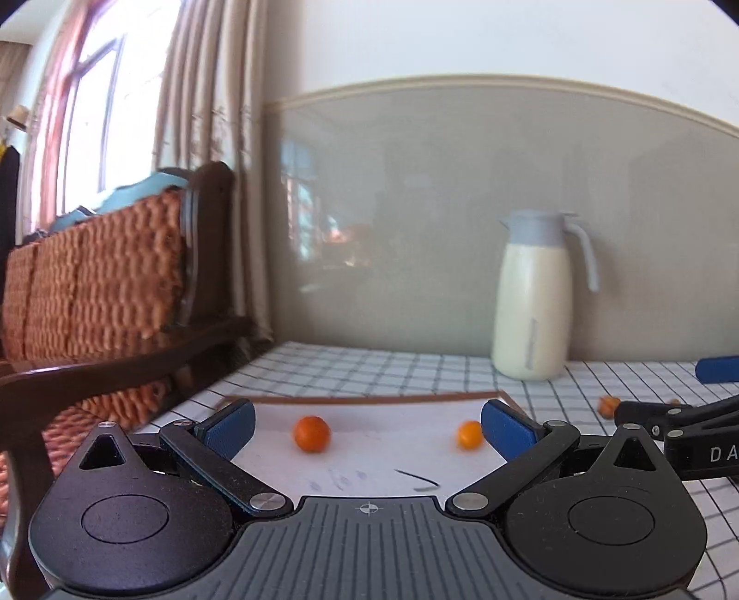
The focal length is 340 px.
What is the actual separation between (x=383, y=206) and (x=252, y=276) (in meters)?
0.328

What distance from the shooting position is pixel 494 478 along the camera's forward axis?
0.224ft

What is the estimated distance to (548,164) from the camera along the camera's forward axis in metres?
0.566

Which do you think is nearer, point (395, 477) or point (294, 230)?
point (395, 477)

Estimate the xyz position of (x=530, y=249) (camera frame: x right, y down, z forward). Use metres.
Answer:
(0.253, -0.108, 0.493)

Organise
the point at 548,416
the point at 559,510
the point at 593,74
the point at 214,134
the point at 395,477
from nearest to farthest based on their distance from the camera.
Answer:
the point at 559,510, the point at 395,477, the point at 548,416, the point at 593,74, the point at 214,134

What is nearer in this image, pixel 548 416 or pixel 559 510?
pixel 559 510

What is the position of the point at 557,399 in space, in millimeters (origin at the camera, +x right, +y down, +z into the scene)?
(284, 121, 457)

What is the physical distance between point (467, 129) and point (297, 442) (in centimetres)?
63.2

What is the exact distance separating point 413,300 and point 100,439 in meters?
0.658

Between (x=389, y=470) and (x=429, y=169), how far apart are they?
0.559 m

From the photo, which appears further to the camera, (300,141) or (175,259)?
(300,141)

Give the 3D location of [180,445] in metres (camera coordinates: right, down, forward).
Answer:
(-0.050, 0.034, 0.078)

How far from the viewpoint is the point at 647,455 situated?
0.211 feet

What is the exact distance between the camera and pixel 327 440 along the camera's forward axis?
357 millimetres

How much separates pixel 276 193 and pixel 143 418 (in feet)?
1.942

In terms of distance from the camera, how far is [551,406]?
43.9cm

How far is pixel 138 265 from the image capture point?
2.094 feet

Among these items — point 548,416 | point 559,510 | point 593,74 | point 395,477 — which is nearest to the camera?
point 559,510

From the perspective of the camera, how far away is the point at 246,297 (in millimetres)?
759

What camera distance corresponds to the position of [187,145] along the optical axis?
69.2 cm

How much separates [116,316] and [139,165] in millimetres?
735

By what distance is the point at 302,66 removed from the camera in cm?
67.8
